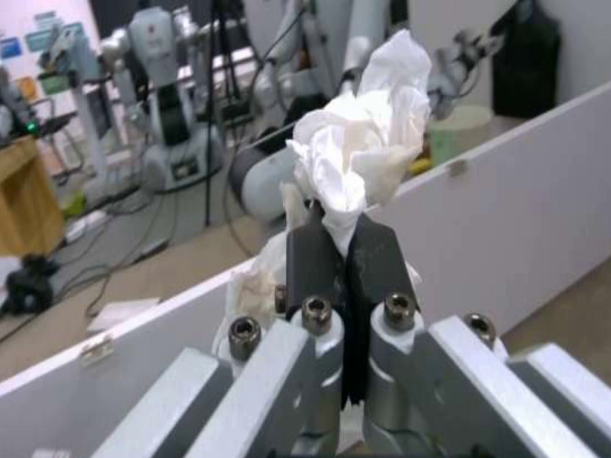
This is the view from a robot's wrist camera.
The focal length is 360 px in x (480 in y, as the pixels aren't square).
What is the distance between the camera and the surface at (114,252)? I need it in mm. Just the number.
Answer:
1838
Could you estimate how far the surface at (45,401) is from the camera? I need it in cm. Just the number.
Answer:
50.5
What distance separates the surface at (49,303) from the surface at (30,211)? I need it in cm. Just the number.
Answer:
72.0
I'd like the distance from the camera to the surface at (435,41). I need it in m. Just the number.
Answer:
1.839
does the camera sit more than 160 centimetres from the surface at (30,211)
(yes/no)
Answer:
yes
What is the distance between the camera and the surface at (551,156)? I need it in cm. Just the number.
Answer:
85.3
